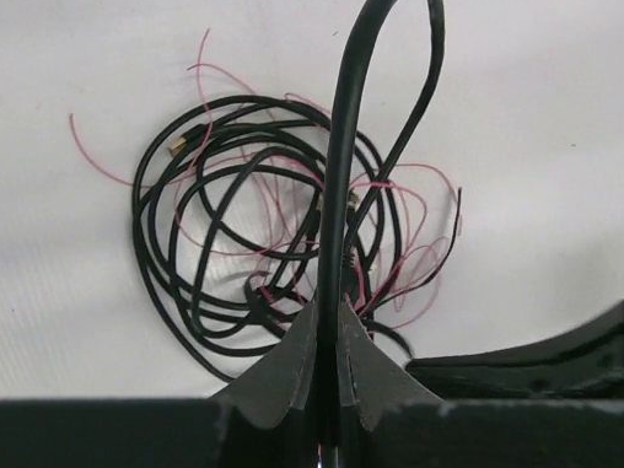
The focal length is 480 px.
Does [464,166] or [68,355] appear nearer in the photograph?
[68,355]

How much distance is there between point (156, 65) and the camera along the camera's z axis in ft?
1.156

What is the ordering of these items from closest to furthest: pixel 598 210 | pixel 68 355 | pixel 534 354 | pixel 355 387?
pixel 355 387
pixel 534 354
pixel 68 355
pixel 598 210

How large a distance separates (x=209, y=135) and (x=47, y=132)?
0.107 metres

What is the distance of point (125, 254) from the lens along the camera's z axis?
0.336 meters

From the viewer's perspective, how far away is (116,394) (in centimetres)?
32.6

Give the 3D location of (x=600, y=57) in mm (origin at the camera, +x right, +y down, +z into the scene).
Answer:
(305, -188, 501)

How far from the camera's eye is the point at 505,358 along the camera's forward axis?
0.247 m

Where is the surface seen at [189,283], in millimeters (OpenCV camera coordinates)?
(-93, 37, 349)

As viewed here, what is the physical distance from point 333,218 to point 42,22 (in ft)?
1.043

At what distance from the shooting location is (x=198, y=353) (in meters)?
0.342

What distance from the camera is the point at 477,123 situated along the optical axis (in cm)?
44.0

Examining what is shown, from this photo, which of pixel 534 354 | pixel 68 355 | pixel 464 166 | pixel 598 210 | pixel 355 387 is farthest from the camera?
pixel 598 210

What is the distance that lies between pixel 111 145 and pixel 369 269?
21.5 cm

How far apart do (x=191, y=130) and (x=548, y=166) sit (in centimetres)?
34.2

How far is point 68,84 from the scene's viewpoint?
0.333 meters

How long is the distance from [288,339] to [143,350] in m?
0.262

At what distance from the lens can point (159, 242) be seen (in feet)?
1.128

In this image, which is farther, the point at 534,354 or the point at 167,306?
the point at 167,306

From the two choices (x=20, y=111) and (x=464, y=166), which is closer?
(x=20, y=111)

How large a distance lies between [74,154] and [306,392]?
0.311 m

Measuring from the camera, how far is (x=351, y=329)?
0.113 m

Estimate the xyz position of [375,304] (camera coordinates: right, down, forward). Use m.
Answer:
(0.049, 0.059, 0.392)
